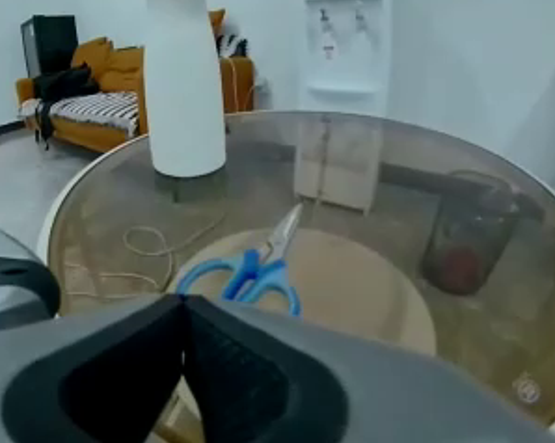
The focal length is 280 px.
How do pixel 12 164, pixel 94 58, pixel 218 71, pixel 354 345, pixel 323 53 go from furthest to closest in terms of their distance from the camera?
pixel 94 58 → pixel 12 164 → pixel 323 53 → pixel 218 71 → pixel 354 345

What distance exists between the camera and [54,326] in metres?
0.066

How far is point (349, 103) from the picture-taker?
35.74 inches

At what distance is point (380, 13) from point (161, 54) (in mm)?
808

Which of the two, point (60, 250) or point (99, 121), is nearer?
point (60, 250)

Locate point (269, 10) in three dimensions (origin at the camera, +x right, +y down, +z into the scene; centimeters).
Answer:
(1.9, -97.0, 110.0)

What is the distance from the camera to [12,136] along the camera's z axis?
1775mm

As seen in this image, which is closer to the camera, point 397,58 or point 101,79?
point 397,58

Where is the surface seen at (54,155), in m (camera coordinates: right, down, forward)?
(-1.448, -0.385, 1.429)

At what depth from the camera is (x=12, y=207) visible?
3.005ft

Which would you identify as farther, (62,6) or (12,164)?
(62,6)

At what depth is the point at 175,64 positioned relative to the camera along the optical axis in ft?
0.792

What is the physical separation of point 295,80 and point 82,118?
1.034m

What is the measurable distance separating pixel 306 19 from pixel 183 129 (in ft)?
2.619

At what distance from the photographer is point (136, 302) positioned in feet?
0.330

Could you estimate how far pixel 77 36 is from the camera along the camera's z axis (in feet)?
5.522

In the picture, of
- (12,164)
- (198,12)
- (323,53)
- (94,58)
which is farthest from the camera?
(94,58)

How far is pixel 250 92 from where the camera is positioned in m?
1.305

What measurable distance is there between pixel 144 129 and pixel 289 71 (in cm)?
75.6

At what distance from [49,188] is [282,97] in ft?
4.196

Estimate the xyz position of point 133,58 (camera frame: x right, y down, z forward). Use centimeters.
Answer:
(-82.4, -96.4, 132.5)

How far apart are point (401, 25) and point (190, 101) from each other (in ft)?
3.550

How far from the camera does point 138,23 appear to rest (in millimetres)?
1400
